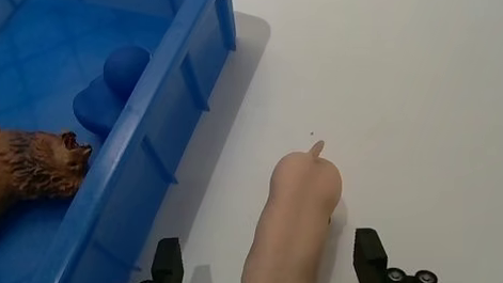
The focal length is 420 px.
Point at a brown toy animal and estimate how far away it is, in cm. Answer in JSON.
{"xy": [305, 185], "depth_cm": 16.6}
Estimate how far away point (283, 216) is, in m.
0.161
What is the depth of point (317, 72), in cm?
25.2
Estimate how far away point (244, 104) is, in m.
0.243
